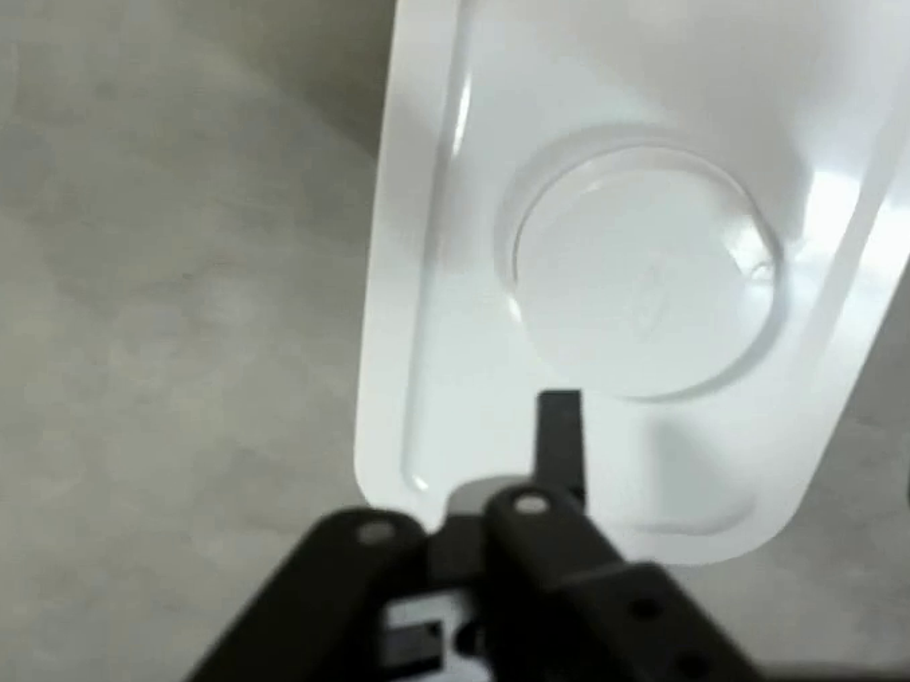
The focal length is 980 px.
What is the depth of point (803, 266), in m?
0.20
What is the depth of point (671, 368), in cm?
20.6
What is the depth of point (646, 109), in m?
0.18
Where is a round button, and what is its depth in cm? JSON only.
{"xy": [648, 273], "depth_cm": 19.3}
